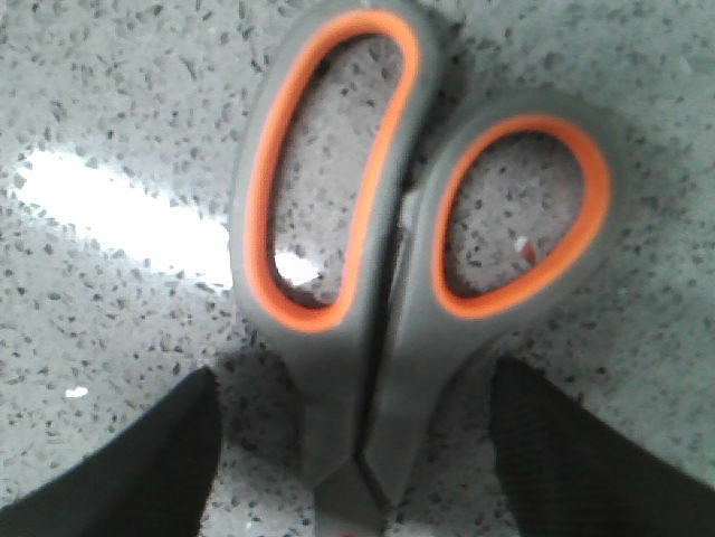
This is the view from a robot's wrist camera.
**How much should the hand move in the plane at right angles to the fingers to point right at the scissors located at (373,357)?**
Right 0.2 cm, then up 0.9 cm

